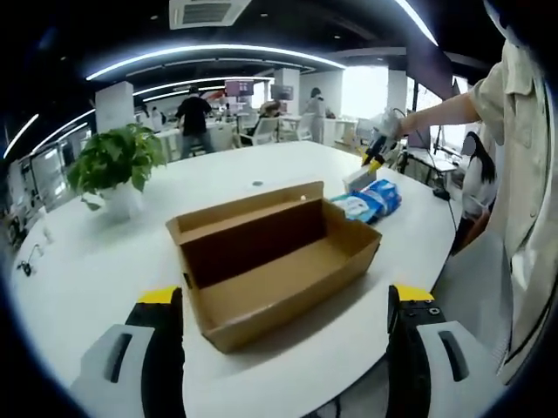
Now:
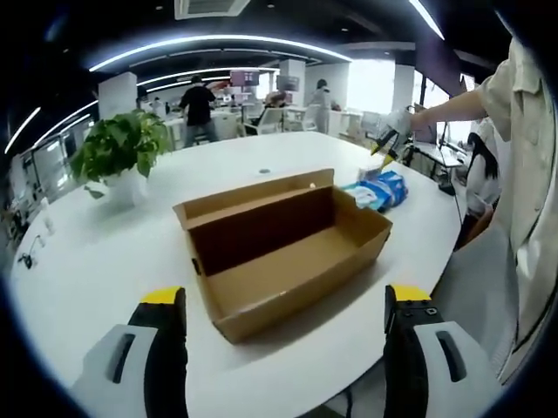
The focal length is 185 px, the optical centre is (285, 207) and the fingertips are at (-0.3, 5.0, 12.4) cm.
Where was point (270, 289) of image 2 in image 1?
[260, 301]
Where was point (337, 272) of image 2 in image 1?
[328, 283]
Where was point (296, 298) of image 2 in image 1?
[285, 309]
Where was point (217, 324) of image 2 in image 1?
[207, 335]
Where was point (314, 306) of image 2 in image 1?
[304, 316]
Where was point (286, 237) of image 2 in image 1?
[278, 249]
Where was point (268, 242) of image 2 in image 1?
[260, 254]
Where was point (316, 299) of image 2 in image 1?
[305, 310]
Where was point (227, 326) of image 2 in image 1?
[218, 336]
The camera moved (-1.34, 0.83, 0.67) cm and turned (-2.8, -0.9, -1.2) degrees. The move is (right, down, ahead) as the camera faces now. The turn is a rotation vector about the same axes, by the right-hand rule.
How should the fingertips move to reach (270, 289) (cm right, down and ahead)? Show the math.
In image 1: (260, 301)
Lens distortion: small
Corrected for the turn = (260, 301) rotated by (2.8, 0.9, 1.2) degrees = (262, 289)
Shift in x = 262 − 270 = -8 px, too small to triangulate
Estimated depth ≈ 26.3 cm
Right of the camera ≈ -2.4 cm
Down from the camera ≈ 12.6 cm
Offset = (right, down, depth) − fingertips = (-2.4, 12.6, 26.3) − (-0.3, 5.0, 12.4) = (-2.1, 7.6, 13.9) cm
If I closed now, would that point be between the fingertips? no
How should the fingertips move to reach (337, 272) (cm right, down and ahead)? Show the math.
In image 1: (328, 283)
Lens distortion: too large to triangulate
Estimated depth ≈ 22.0 cm
Right of the camera ≈ 6.7 cm
Down from the camera ≈ 8.3 cm
Offset = (right, down, depth) − fingertips = (6.7, 8.3, 22.0) − (-0.3, 5.0, 12.4) = (7.0, 3.3, 9.6) cm
If I closed now, would that point be between the fingertips? no
